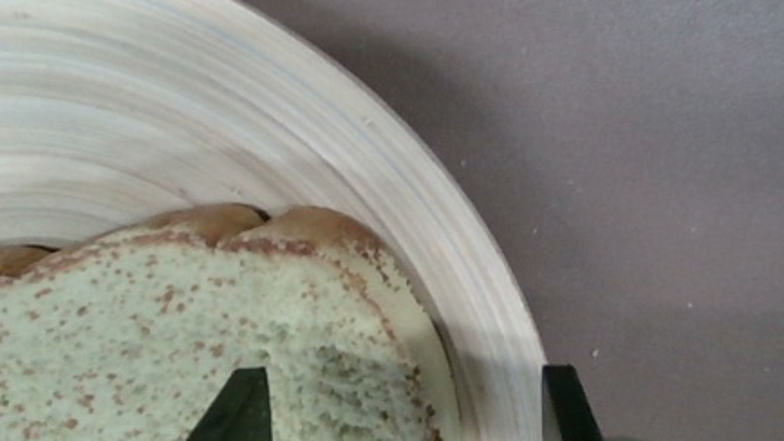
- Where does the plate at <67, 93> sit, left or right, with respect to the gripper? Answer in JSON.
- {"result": "left"}
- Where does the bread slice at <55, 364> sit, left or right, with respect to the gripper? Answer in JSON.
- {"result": "left"}
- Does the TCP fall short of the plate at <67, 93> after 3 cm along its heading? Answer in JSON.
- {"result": false}
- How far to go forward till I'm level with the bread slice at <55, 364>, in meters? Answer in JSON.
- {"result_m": 0.012}
